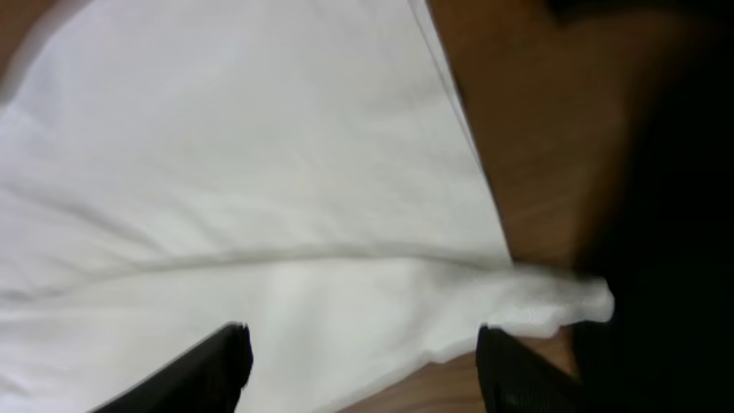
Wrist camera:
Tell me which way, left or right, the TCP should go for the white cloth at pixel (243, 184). Left
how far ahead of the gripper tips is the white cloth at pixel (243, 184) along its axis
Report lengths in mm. 221 mm
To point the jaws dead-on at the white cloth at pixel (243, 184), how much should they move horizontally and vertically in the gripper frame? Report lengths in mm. Left: 103 mm, then down: 43 mm
